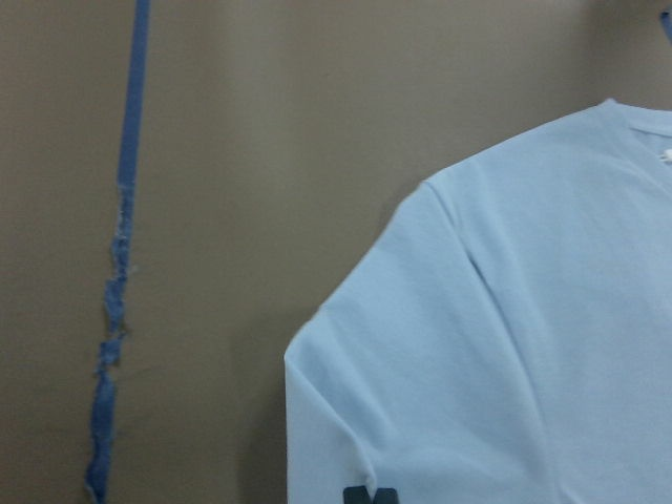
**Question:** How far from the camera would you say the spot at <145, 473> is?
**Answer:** About 205 mm

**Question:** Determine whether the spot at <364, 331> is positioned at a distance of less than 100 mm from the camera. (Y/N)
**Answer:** N

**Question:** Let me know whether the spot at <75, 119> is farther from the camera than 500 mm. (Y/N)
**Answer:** N

